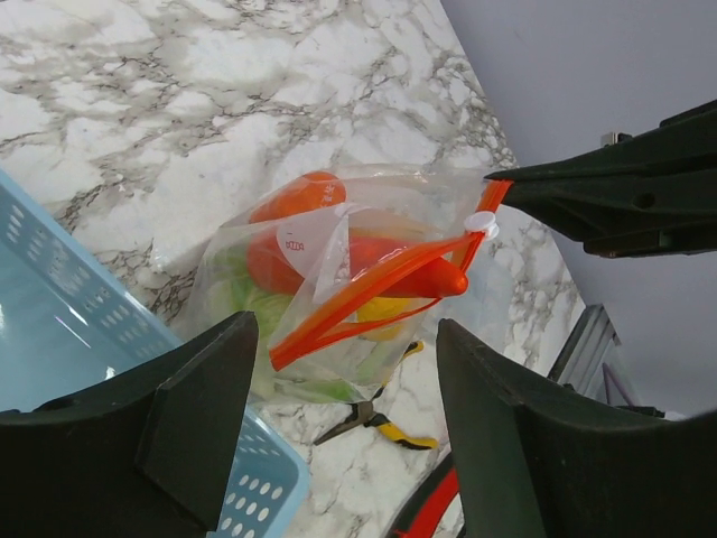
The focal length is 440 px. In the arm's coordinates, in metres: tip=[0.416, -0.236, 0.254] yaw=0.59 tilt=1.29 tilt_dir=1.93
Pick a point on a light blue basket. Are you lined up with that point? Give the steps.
Light blue basket: pixel (75, 330)
Where the gripper would land if lowered straight down: (283, 345)
Gap right in the image ≈ -0.058 m
Gap up in the image ≈ 0.030 m
Image right, in the arm's axes = (cos(yaw), sin(yaw)) = (cos(0.59), sin(0.59)) = (0.831, 0.556)
Image up, in the arm's axes = (-sin(yaw), cos(yaw)) = (-0.556, 0.831)
Move = gap right × image right + gap up × image up = -0.058 × (0.831, 0.556) + 0.030 × (-0.556, 0.831) = (-0.065, -0.007) m
New position = tip + move = (0.416, -0.236) + (-0.065, -0.007) = (0.351, -0.243) m
Length of the move = √((-0.065)² + (-0.007)²) = 0.065 m
Lined up (within 0.02 m)? 0.065 ≥ 0.02, so no
